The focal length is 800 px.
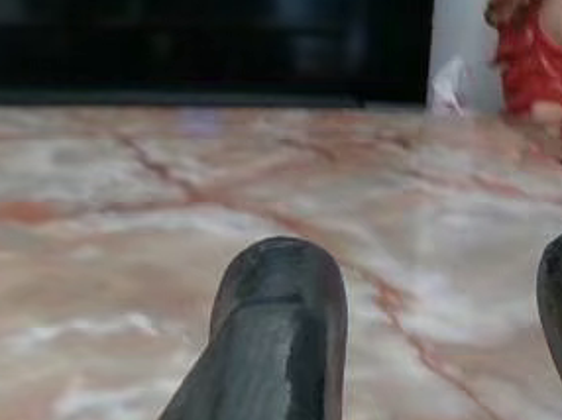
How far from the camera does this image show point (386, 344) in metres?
0.34

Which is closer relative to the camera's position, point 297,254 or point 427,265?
point 297,254

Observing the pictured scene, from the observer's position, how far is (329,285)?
91mm

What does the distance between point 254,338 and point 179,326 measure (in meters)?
0.29

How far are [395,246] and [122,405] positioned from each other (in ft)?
0.69

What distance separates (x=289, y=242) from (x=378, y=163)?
54.2 centimetres

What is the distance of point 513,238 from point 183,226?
0.20m

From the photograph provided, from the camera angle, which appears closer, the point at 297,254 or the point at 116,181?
the point at 297,254

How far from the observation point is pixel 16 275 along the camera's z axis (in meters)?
0.41

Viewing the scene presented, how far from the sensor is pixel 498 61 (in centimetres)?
145.3

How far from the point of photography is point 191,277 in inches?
16.03

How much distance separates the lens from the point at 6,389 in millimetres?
302

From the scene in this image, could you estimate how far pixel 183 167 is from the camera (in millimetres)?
615

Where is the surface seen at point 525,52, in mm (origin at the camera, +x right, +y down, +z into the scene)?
(440, -281, 1412)

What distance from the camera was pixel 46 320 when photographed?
0.36 metres

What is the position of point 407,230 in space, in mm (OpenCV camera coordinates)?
(78, 13, 480)

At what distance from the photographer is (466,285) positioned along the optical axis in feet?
1.31

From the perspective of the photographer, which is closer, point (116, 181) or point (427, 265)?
point (427, 265)

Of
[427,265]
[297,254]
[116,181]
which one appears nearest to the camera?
[297,254]

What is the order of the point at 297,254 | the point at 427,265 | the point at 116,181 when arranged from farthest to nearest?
1. the point at 116,181
2. the point at 427,265
3. the point at 297,254

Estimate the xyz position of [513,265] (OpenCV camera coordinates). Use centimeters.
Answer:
(12.9, 3.1, 42.5)

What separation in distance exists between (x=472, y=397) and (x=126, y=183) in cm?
34.3

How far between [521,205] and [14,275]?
1.085 feet
